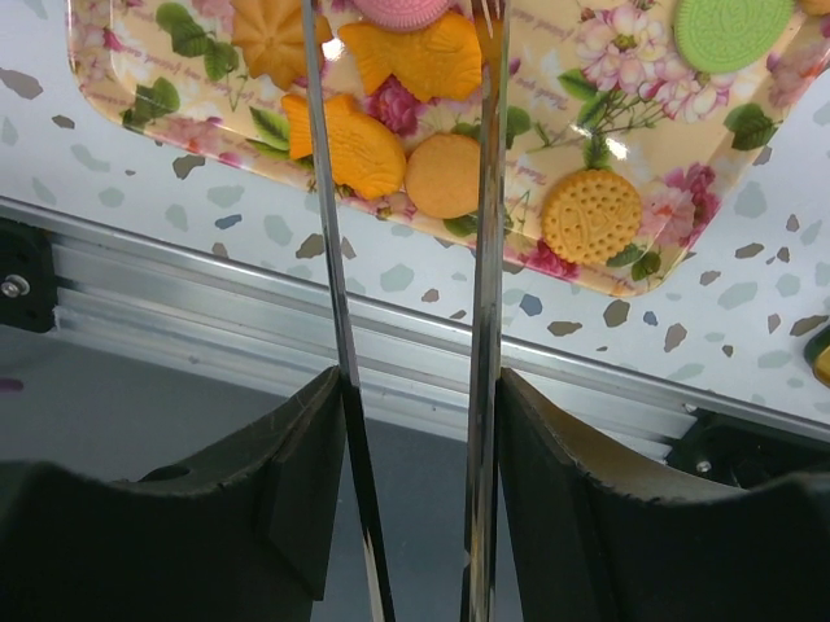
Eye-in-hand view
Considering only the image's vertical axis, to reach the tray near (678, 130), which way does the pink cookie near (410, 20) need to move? Down.
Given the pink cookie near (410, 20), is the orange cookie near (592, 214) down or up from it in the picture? Down.
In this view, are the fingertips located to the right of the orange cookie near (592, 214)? No.
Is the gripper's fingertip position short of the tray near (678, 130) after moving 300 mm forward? No.
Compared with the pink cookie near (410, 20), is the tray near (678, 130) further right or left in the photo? Right.
